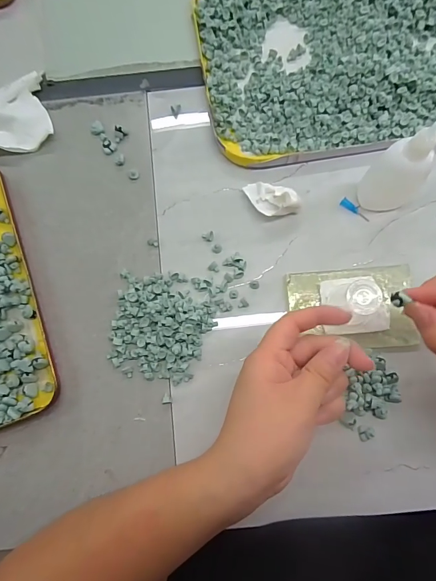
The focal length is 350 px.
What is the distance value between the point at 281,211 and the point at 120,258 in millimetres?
148

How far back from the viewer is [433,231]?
1.042 feet

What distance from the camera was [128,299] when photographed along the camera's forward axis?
1.005 ft

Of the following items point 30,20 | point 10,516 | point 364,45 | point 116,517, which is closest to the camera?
point 116,517

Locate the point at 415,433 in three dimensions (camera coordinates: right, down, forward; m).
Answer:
(0.164, 0.118, 0.278)

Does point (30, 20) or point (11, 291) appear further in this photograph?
point (30, 20)

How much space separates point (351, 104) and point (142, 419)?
333mm

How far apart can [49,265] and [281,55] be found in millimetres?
294

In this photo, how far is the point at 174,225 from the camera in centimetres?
33.0

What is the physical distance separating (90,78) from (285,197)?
23.3 cm

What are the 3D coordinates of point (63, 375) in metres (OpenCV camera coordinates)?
(-0.133, 0.074, 0.300)

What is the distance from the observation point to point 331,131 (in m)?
0.334

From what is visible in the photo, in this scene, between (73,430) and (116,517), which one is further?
(73,430)

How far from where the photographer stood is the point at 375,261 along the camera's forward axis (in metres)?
0.312

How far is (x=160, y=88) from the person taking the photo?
36.2 cm

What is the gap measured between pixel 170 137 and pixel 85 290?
0.541ft

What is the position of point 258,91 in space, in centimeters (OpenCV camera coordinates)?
(3.7, -18.2, 34.6)

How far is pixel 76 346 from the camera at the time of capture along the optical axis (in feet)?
1.002

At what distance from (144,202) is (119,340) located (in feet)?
0.424

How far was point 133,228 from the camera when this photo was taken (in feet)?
1.074

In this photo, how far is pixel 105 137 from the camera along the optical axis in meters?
0.350

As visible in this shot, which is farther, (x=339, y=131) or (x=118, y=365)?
(x=339, y=131)

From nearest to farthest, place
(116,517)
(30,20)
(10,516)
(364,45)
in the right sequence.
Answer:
(116,517) → (10,516) → (364,45) → (30,20)
